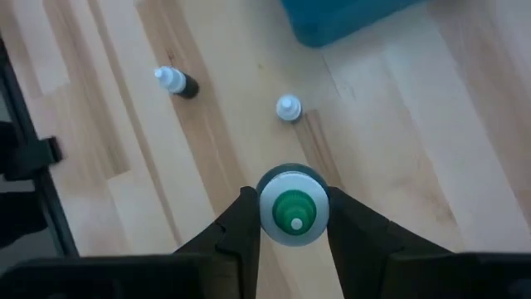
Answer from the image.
Depth to the white cap located at <170, 75>, please. In centimetres, please. 19.6 centimeters
How broad is the white cap located at <170, 75> in centimetres? 2.3 centimeters
